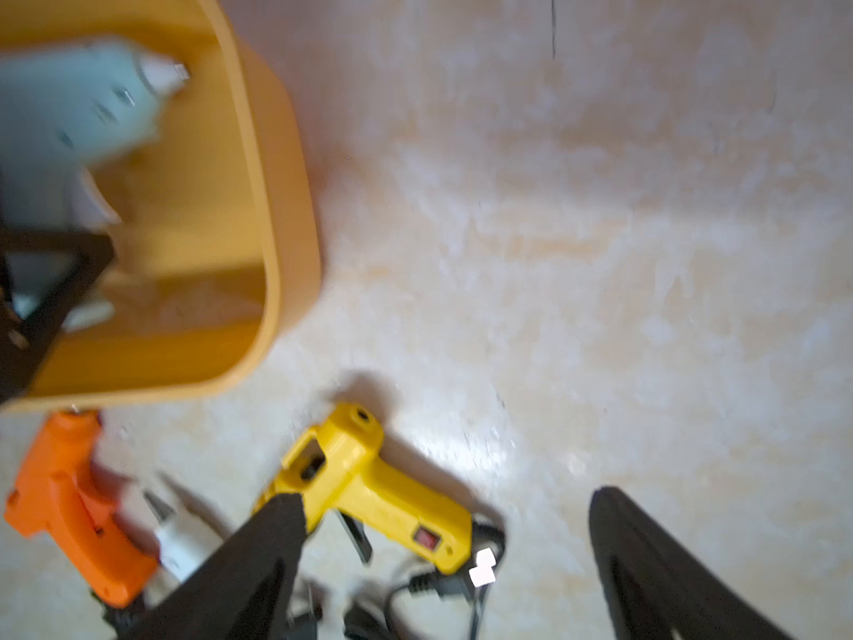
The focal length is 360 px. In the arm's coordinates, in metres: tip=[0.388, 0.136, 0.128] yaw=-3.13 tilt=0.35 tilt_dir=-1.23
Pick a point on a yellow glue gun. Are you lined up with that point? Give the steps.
Yellow glue gun: pixel (334, 470)
Spot straight below the gripper: (466, 378)
Offset right in the image ~ -0.072 m
Offset up in the image ~ -0.044 m
Image right, in the arm's axes = (cos(yaw), sin(yaw)) = (cos(-3.13), sin(-3.13)) = (-1.000, -0.012)
Image up, in the arm's axes = (-sin(yaw), cos(yaw)) = (0.012, -1.000)
Move = offset right * image right + offset up * image up = -0.072 * (-1.000, -0.012) + (-0.044) * (0.012, -1.000) = (0.071, 0.045) m
Goal = tip + move = (0.388, 0.136) + (0.071, 0.045) = (0.459, 0.181) m
Length of the move = sqrt(0.071**2 + 0.045**2) = 0.084 m
Lined up (within 0.02 m)? 0.084 >= 0.02, so no
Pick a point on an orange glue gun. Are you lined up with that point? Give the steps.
Orange glue gun: pixel (56, 503)
Spot straight below the gripper: (466, 378)
Offset right in the image ~ -0.272 m
Offset up in the image ~ -0.087 m
Image right, in the arm's axes = (cos(yaw), sin(yaw)) = (cos(-3.13), sin(-3.13)) = (-1.000, -0.012)
Image up, in the arm's axes = (-sin(yaw), cos(yaw)) = (0.012, -1.000)
Move = offset right * image right + offset up * image up = -0.272 * (-1.000, -0.012) + (-0.087) * (0.012, -1.000) = (0.271, 0.090) m
Goal = tip + move = (0.388, 0.136) + (0.271, 0.090) = (0.659, 0.226) m
Length of the move = sqrt(0.271**2 + 0.090**2) = 0.286 m
Lined up (within 0.02 m)? 0.286 >= 0.02, so no
